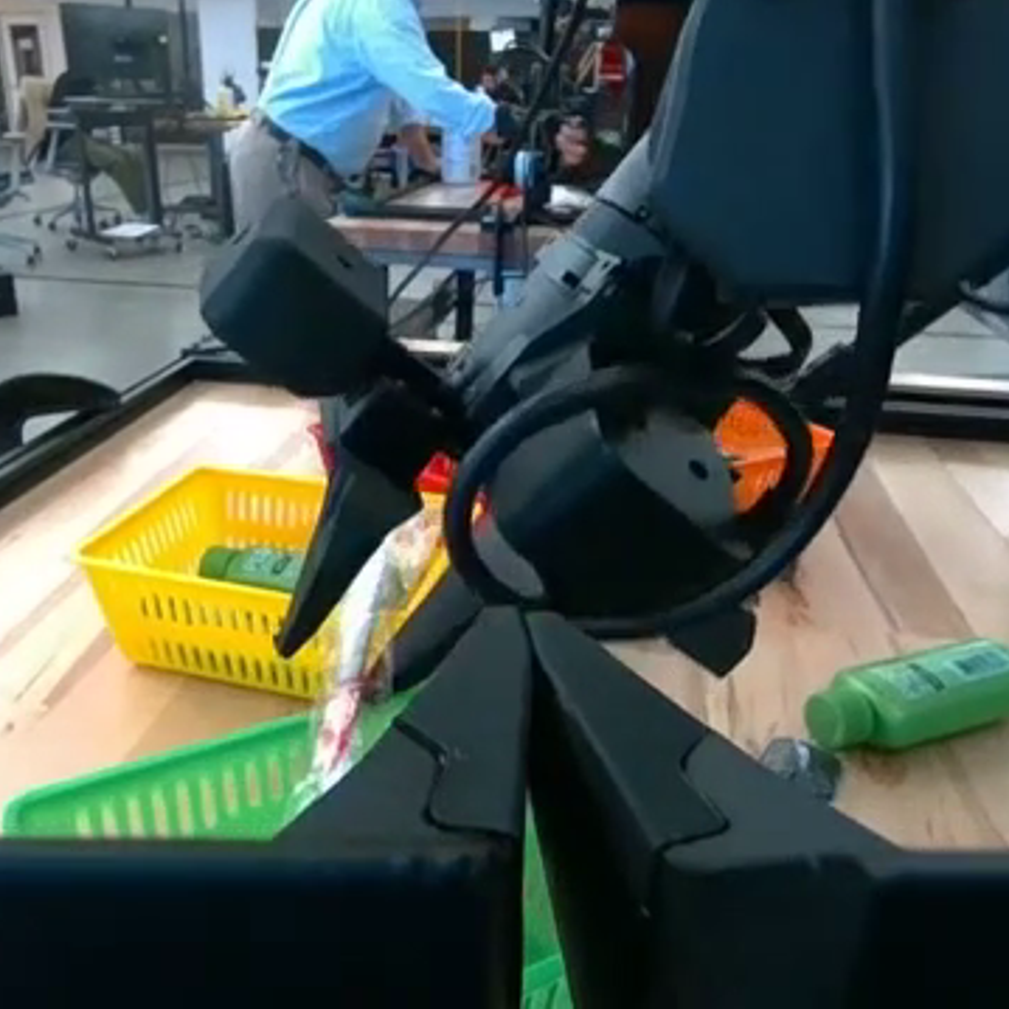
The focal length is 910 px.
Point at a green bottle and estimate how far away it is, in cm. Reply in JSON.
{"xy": [931, 695], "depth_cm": 35.7}
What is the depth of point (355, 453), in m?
0.247
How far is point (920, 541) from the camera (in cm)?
53.5
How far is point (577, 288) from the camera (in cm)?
23.5
